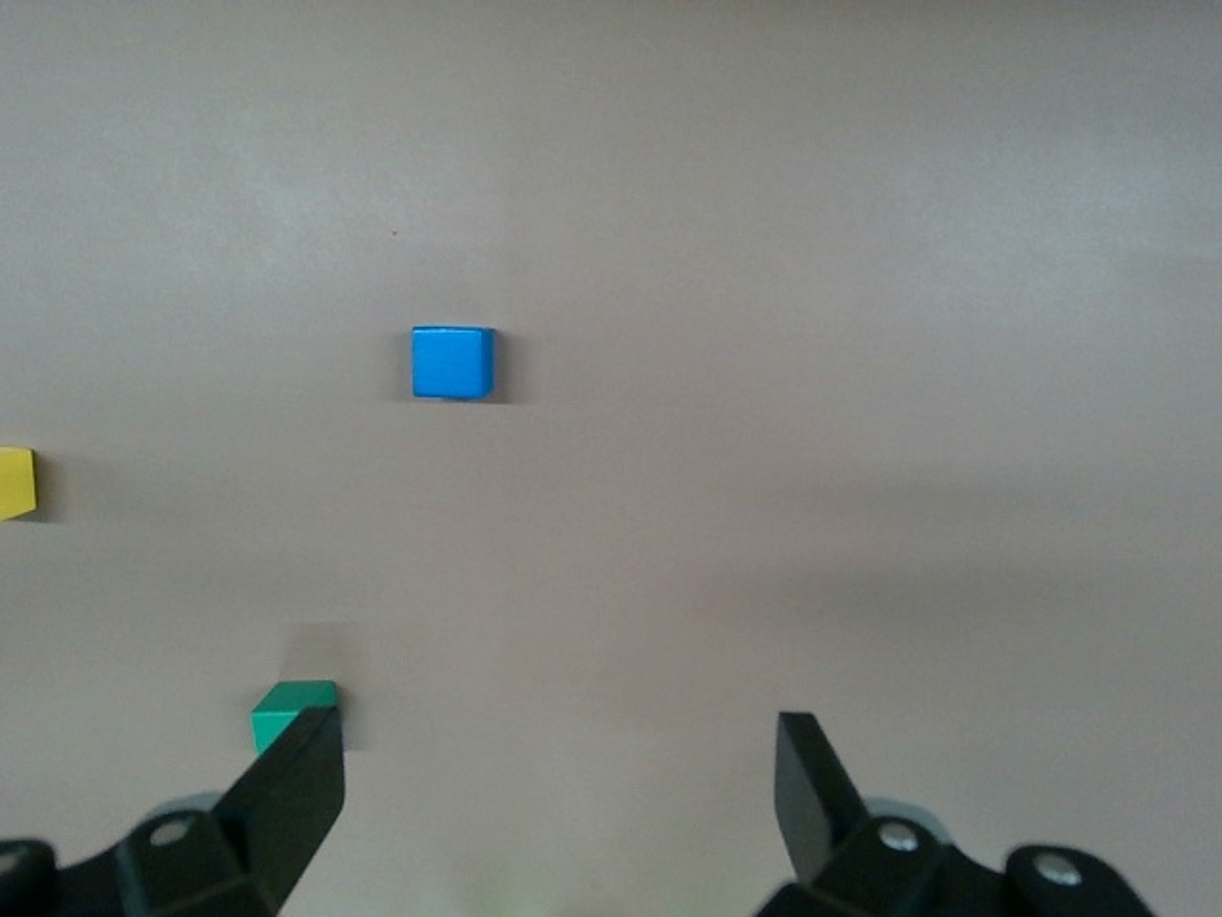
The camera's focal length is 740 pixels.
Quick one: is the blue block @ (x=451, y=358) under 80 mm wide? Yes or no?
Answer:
yes
